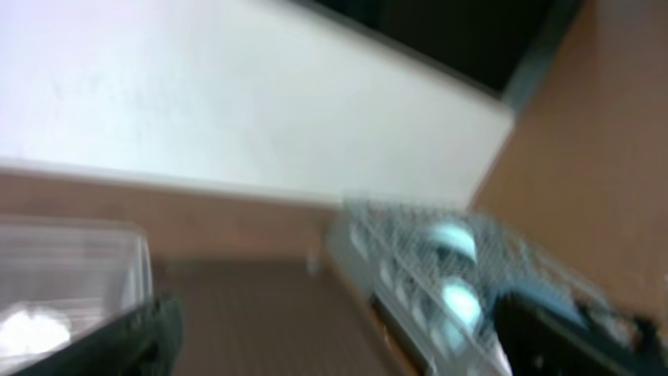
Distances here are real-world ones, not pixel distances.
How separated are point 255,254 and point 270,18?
39.7 cm

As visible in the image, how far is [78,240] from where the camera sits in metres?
0.315

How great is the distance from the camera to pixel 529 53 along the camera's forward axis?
1.003 meters

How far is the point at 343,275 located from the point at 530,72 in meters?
0.867

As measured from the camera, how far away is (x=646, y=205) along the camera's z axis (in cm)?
75.7

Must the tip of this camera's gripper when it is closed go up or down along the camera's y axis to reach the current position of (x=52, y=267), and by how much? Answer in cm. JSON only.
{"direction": "down", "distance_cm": 4.1}

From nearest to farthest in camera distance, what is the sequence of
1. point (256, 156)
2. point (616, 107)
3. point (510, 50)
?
point (256, 156) → point (616, 107) → point (510, 50)

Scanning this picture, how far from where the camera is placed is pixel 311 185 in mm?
795

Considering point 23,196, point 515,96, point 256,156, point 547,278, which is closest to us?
point 23,196

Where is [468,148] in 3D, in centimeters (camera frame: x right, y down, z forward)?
(38.5, -11.7, 99.0)

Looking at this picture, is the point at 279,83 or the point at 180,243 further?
the point at 279,83

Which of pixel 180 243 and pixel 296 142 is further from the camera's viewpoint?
pixel 296 142

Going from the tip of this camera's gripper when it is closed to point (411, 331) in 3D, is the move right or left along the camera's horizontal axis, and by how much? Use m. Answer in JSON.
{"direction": "right", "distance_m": 0.102}

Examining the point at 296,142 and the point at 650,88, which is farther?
the point at 650,88

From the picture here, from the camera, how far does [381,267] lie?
0.525 meters

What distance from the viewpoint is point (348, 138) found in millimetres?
775

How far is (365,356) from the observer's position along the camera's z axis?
440mm

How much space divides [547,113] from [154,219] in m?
1.017

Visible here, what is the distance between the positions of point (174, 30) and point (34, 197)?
0.314 meters

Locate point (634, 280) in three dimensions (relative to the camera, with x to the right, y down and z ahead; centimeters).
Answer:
(67.5, 20.7, 76.1)

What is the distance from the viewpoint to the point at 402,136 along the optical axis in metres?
0.848

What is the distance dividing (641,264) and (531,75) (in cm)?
57.5

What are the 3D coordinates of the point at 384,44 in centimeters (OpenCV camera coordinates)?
(10.2, -30.8, 72.0)

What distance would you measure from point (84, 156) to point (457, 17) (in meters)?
0.846

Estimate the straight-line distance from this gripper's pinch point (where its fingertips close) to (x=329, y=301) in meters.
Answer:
0.437

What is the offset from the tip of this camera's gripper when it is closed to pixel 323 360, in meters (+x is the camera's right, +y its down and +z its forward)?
(-0.016, 0.175, 0.314)

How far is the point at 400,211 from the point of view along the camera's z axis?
719 millimetres
